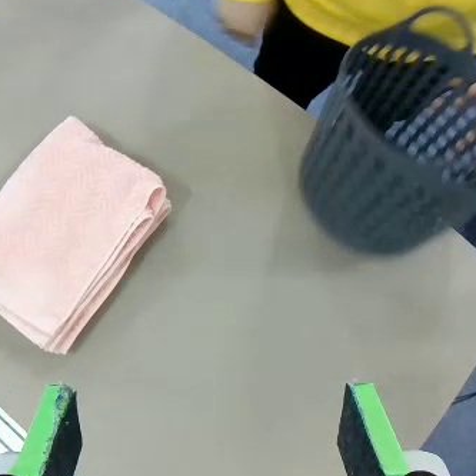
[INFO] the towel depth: 640 mm
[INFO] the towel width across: 253 mm
